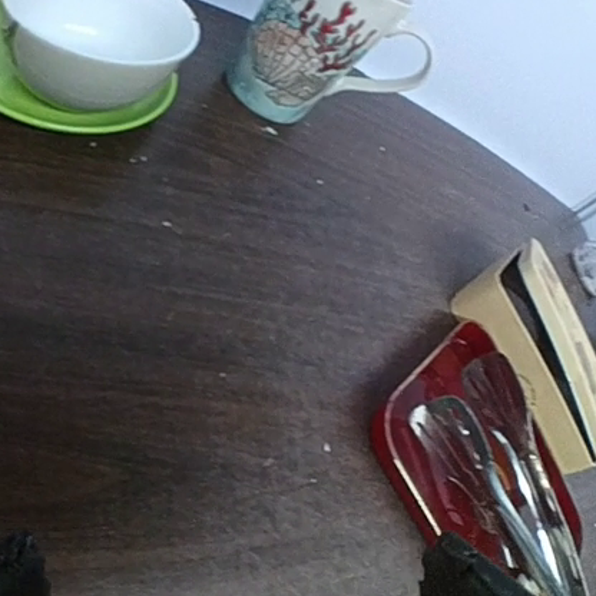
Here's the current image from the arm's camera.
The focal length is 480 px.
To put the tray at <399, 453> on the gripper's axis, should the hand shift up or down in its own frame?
Down.
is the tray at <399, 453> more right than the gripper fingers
Yes.
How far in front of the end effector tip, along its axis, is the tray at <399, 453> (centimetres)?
13.3 centimetres.
